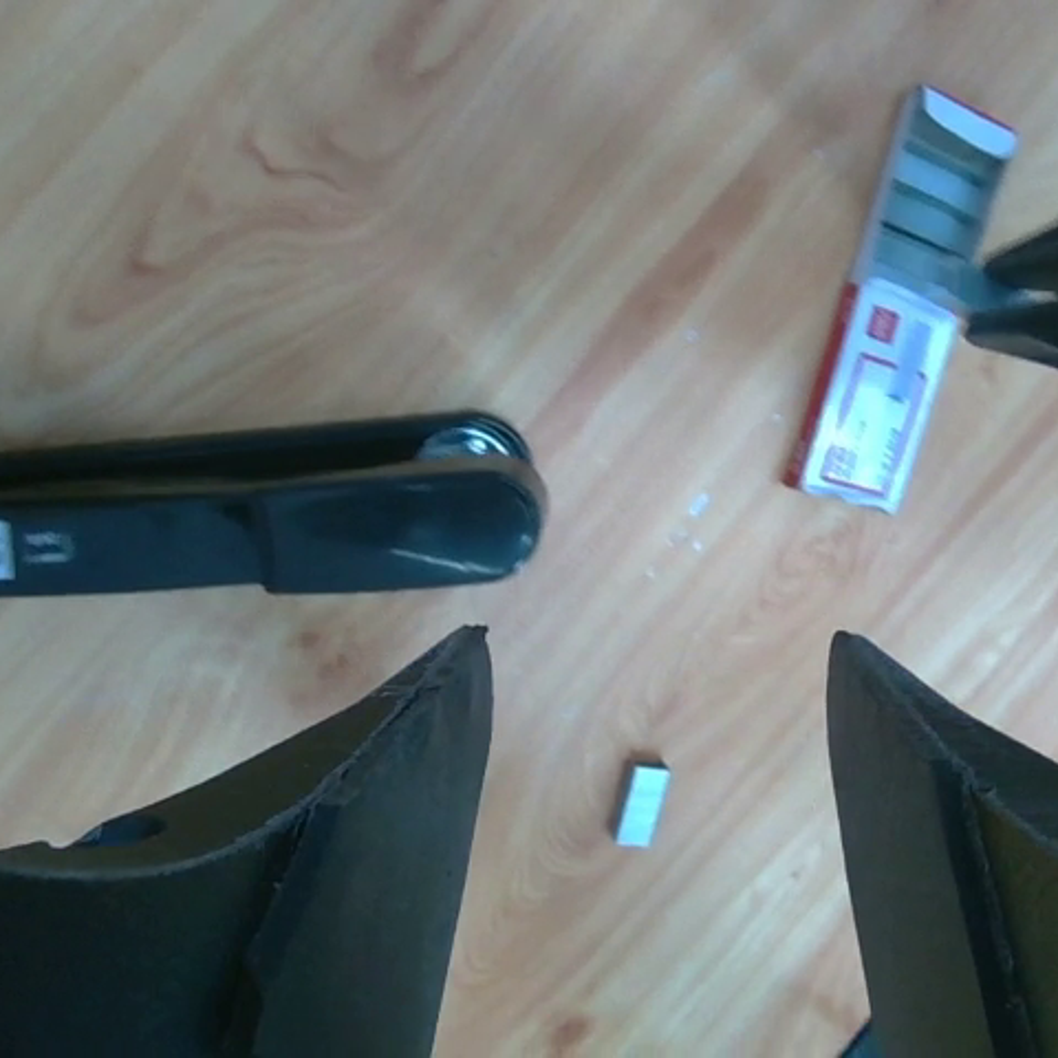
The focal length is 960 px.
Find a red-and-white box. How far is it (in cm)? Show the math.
Position in the image: (911, 274)
Edges: (841, 496), (967, 106)
Size in the image = √((967 - 841)² + (496 - 106)²) = 410 px
True size ≈ 12.8 cm
Depth = focal length · true size / size in the image = 960 · 12.8 / 410 = 30.0 cm
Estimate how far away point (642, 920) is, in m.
0.343
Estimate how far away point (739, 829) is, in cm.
34.8
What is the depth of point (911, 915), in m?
0.099
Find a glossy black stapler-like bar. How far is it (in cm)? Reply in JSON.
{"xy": [384, 505], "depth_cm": 21.2}
